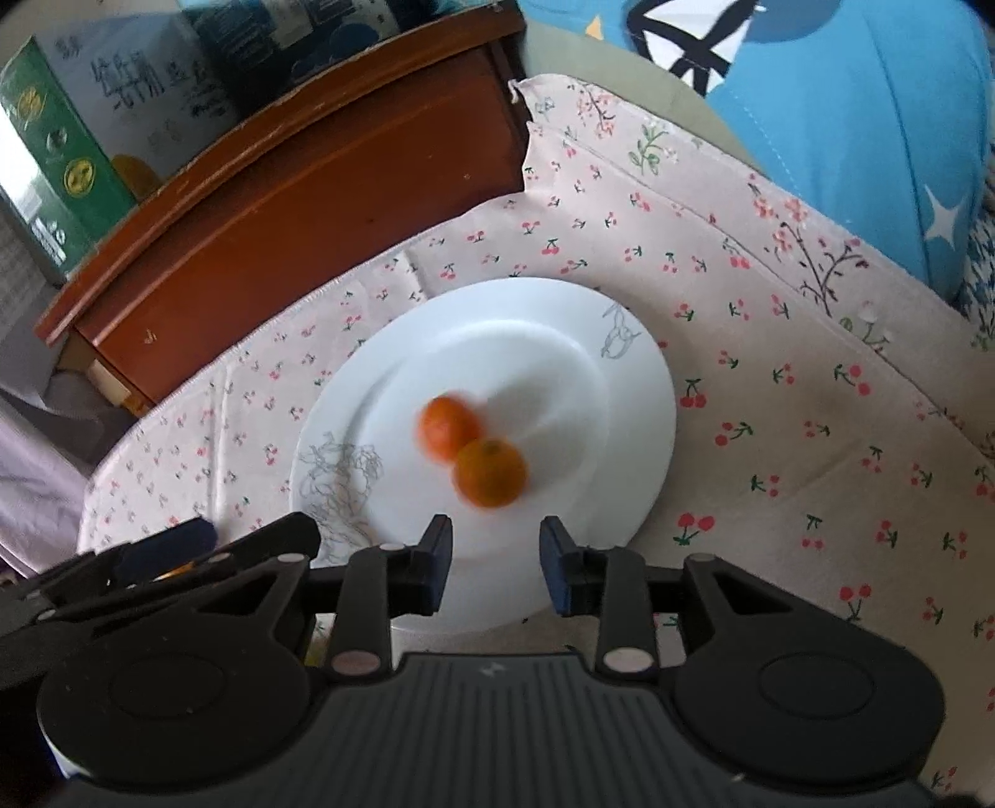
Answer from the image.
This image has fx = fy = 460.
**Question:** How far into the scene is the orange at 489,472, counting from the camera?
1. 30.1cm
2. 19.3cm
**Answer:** 2

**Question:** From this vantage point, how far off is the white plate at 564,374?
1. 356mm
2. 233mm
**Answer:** 2

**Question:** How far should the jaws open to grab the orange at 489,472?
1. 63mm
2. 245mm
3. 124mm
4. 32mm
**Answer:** 4

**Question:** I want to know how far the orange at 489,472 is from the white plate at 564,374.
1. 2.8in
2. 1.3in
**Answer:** 1

